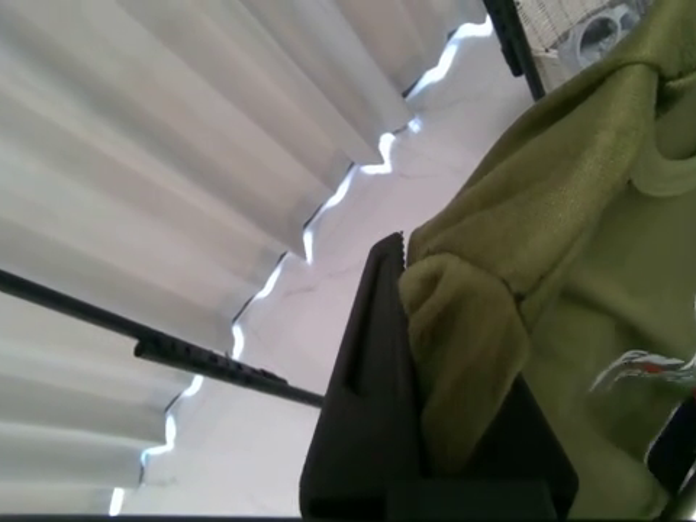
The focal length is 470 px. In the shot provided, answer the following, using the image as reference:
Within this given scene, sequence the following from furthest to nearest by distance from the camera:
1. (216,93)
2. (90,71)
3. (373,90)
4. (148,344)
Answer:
(373,90) > (216,93) > (90,71) > (148,344)

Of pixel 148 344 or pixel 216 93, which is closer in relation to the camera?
pixel 148 344

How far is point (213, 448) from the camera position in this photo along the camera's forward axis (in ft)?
4.905

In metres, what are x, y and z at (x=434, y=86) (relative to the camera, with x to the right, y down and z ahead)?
(0.308, -0.615, 1.654)

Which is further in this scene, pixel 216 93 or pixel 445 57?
pixel 445 57

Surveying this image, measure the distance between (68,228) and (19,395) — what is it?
0.489m

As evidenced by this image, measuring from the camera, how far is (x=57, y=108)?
1081 millimetres

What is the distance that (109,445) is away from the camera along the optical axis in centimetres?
152.2

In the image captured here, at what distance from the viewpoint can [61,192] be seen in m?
1.169

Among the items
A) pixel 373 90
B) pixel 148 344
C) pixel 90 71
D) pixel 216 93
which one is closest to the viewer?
pixel 148 344

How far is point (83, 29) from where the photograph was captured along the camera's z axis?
3.414 ft

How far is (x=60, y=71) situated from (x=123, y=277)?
558 mm

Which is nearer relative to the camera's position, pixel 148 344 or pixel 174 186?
pixel 148 344

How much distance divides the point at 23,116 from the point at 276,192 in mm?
690

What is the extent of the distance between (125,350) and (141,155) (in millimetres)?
593

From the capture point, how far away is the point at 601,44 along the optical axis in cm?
70.9

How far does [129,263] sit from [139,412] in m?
0.552

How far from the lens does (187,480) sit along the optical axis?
4.917ft

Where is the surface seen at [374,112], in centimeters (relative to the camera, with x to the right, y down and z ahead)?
(9.2, -48.6, 155.0)

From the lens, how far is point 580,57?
0.714 meters

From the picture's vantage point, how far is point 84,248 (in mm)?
1265

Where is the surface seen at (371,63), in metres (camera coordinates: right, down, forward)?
(0.074, -0.586, 1.399)

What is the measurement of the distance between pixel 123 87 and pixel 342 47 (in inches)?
23.38
